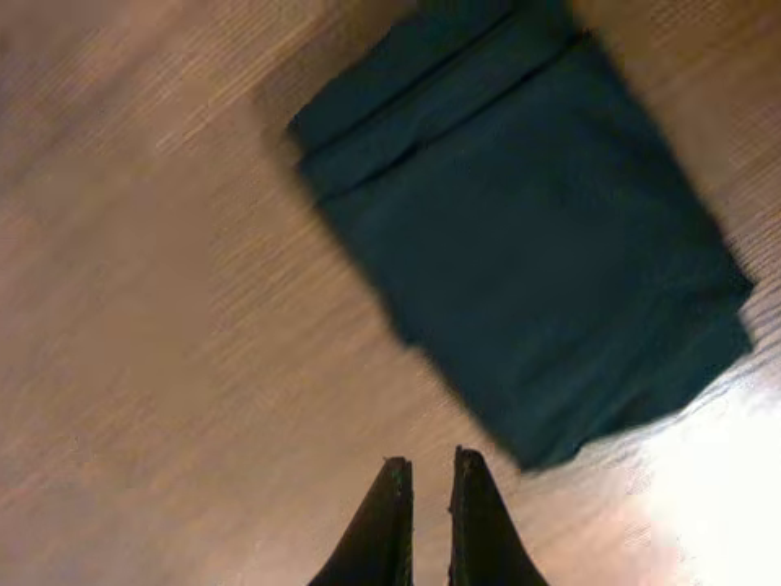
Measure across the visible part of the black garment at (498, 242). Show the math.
Physical span ~ 16.4 cm
Edges: (389, 312), (661, 139)
Apparent span = sqrt((661 - 389)**2 + (312 - 139)**2) = 322 px
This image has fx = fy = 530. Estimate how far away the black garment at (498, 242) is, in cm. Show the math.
Depth = focal length * physical span / apparent span = 530 * 16.4 / 322 = 27.0 cm
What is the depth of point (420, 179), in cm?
26.3
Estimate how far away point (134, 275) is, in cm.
28.3
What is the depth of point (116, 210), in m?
0.28
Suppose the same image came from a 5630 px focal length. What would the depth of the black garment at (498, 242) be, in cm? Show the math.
Depth = focal length * physical span / apparent span = 5630 * 16.4 / 322 = 286.7 cm
